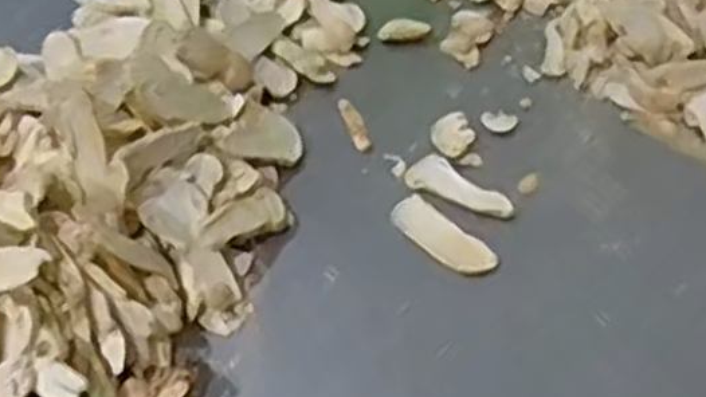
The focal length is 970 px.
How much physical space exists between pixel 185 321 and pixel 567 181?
8.17 inches

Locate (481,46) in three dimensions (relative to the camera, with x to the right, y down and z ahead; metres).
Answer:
(0.076, -0.090, 0.574)

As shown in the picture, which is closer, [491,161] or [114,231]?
[114,231]

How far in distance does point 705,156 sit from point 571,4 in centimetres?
12.3

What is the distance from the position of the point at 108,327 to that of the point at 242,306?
0.215ft

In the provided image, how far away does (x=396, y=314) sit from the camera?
0.465 m

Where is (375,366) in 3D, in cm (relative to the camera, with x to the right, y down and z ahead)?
(1.1, 7.9, 45.0)

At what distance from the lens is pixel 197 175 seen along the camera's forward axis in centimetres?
48.4

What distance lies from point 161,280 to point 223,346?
0.042 meters

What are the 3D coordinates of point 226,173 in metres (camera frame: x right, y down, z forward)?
(-0.063, -0.012, 0.492)

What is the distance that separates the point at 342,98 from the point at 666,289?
0.679ft

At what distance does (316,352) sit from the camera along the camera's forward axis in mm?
456

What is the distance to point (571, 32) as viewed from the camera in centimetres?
56.1

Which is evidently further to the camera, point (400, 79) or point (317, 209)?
point (400, 79)

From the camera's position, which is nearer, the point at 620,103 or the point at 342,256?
the point at 342,256

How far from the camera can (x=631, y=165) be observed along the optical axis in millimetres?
508

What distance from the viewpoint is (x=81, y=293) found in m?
0.432

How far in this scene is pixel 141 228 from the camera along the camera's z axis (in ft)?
1.538

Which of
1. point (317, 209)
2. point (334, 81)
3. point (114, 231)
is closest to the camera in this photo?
point (114, 231)

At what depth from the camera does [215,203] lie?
0.482 m

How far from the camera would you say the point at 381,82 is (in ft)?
1.834

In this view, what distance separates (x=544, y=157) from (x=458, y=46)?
9.4 cm

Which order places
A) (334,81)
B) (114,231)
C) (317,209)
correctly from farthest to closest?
(334,81), (317,209), (114,231)
